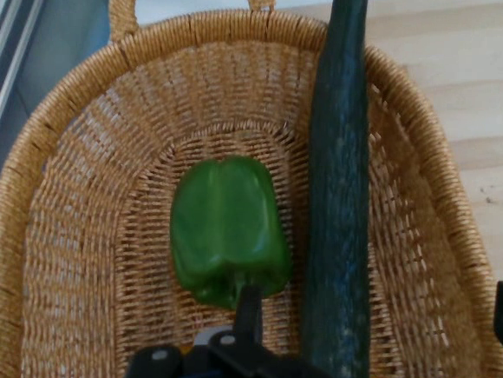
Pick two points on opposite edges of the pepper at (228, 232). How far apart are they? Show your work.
Actual size ≈ 6.6 cm
Endpoints: (170, 248), (279, 220)
Size in pixels = sqrt((279 - 170)^2 + (248 - 220)^2) = 113 px
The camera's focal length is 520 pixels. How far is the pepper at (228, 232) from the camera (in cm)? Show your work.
Distance from the camera = focal length * actual size / size in pixels = 520 * 6.6 / 113 = 30.4 cm
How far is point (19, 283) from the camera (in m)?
0.303
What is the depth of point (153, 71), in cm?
36.5
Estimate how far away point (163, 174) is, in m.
0.381
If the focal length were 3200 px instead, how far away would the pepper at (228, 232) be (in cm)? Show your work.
Distance from the camera = focal length * actual size / size in pixels = 3200 * 6.6 / 113 = 186.9 cm
